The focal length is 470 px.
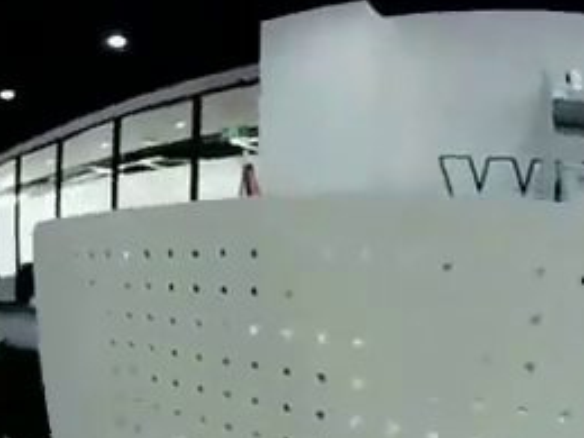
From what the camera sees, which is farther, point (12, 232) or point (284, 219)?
point (12, 232)

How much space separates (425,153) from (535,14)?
115.7cm

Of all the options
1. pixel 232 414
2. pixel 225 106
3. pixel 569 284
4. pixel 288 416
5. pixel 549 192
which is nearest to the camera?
pixel 569 284

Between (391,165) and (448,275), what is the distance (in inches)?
99.98

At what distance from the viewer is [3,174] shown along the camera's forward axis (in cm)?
539.2

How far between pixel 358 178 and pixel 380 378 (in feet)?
8.053

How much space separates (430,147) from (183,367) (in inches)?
99.85

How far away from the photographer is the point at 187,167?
4161mm

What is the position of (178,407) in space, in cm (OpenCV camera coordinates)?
(-9.3, 14.8, 35.2)

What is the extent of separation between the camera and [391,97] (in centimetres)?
277.9

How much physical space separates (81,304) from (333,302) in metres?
0.259

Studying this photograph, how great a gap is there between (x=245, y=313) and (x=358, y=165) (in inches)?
95.75

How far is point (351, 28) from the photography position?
9.049ft

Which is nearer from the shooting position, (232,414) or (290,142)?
(232,414)

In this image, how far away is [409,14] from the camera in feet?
9.064

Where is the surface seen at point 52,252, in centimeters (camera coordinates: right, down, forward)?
(-24.2, 2.1, 44.3)

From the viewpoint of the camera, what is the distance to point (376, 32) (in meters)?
2.749

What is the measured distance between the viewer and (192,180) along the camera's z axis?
4.124 metres

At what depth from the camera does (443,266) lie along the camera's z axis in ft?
0.838

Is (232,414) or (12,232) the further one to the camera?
(12,232)

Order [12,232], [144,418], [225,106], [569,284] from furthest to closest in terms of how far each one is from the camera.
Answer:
[12,232] → [225,106] → [144,418] → [569,284]

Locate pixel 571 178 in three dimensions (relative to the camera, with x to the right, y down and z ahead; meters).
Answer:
(1.186, -0.252, 1.813)

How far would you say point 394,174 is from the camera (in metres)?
2.731
